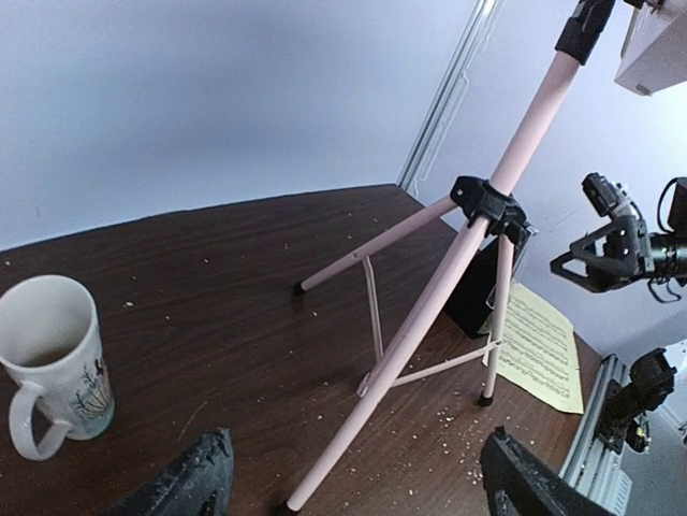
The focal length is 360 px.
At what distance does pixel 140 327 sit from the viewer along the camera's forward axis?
375 mm

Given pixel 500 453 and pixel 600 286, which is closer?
pixel 500 453

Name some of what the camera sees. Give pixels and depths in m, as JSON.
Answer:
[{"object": "black hub", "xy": [488, 204], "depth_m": 0.237}]

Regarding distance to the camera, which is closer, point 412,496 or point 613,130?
point 412,496

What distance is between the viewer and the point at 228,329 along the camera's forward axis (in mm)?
424

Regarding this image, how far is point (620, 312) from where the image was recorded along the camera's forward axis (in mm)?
677

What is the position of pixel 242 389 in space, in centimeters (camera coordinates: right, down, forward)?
(-12.3, 13.2, 36.9)

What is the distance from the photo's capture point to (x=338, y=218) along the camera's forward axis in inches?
28.41

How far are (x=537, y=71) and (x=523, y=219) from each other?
675 mm

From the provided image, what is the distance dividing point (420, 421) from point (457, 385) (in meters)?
0.097

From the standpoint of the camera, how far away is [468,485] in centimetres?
36.0

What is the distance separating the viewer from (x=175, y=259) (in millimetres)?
479

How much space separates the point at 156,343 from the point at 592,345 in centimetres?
89.8

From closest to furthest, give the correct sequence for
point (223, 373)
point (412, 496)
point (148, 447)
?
point (148, 447) → point (412, 496) → point (223, 373)

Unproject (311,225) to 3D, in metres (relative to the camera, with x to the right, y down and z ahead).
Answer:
(-0.079, -0.082, 0.669)

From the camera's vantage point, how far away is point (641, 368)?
47.3cm

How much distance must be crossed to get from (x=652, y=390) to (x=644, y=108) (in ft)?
1.840

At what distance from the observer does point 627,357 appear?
677 millimetres
